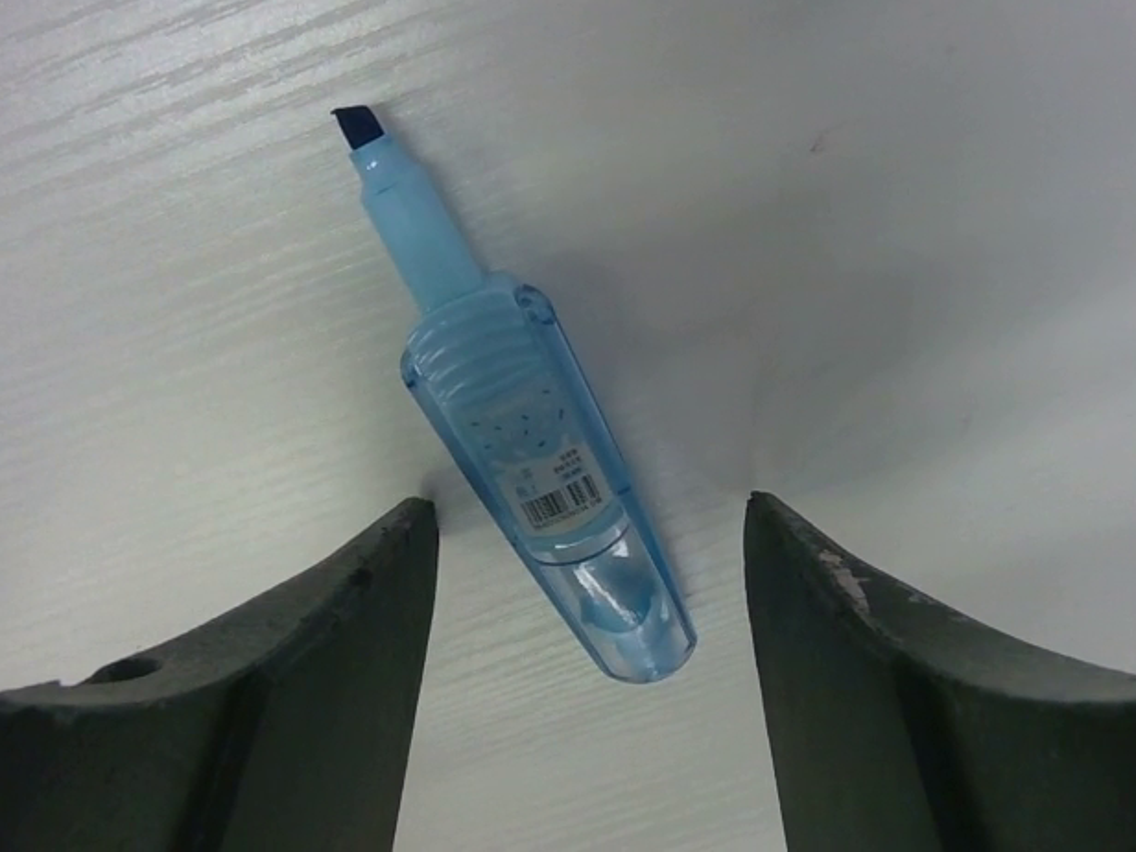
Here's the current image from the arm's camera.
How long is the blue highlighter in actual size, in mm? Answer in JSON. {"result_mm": 115}
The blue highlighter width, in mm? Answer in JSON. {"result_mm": 26}
